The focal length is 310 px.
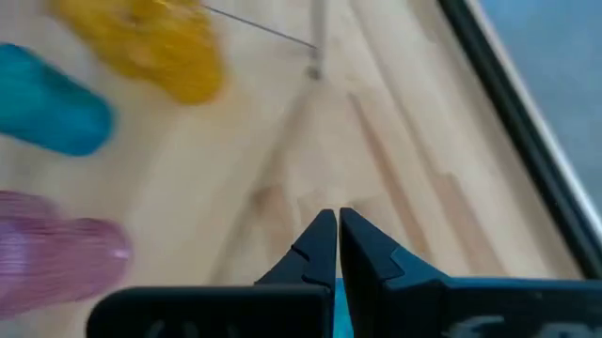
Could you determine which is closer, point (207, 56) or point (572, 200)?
point (207, 56)

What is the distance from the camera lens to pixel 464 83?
1.096 feet

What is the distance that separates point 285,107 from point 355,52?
0.400 feet

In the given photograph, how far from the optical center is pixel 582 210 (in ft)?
0.955

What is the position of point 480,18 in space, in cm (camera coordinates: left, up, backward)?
(-19.1, 16.6, -33.4)

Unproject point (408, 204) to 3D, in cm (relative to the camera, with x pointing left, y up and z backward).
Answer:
(-10.3, -3.6, -30.9)

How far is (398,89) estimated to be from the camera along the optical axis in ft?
1.099

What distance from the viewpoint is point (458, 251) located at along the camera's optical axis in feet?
0.976

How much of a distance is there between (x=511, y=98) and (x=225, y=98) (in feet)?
0.959

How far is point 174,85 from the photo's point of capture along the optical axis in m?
0.254

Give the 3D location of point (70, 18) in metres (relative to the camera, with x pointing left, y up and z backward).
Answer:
(0.172, 0.109, -0.219)

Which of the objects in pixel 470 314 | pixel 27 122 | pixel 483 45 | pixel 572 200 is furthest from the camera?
pixel 483 45

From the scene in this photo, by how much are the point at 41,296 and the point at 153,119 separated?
16.1 cm

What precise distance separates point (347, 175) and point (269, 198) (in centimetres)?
8.4

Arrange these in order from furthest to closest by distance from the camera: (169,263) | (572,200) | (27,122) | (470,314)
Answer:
1. (572,200)
2. (169,263)
3. (27,122)
4. (470,314)

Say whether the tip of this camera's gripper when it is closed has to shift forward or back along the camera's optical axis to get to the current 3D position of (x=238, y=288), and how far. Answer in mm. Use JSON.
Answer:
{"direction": "back", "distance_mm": 74}

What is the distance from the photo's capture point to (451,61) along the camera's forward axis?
1.115 ft

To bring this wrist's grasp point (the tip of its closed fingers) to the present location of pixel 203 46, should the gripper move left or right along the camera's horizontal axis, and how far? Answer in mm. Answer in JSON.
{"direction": "left", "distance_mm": 87}

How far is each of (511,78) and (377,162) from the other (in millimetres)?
167

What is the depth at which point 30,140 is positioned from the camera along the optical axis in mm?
230

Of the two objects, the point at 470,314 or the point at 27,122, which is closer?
the point at 470,314

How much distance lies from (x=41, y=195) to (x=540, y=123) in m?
0.487

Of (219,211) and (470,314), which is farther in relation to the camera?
(219,211)

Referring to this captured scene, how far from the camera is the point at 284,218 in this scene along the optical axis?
30.9 cm

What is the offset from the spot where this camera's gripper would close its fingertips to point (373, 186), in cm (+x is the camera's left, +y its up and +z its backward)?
(-5.8, 0.0, -20.4)

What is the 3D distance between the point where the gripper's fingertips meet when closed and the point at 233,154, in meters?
0.188

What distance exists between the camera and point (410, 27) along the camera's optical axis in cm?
35.0
